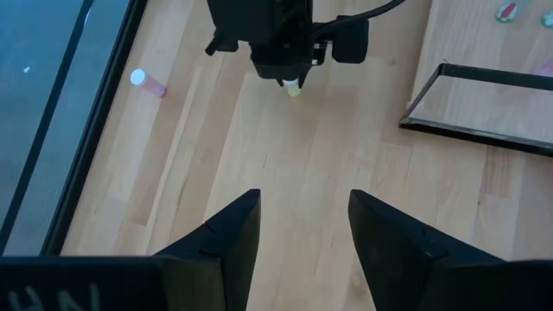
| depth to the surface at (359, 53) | 31.2 centimetres. |
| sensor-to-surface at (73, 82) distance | 161.7 centimetres. |
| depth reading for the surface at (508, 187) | 36.9 centimetres. |
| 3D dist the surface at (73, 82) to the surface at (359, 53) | 186.3 centimetres. |
